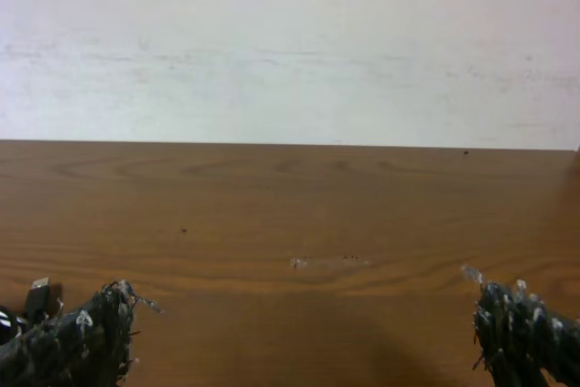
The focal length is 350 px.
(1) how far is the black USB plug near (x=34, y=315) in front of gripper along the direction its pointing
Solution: 0.135 metres
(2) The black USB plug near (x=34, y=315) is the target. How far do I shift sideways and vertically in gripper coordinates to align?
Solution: 0.207 metres left; 0.131 metres down
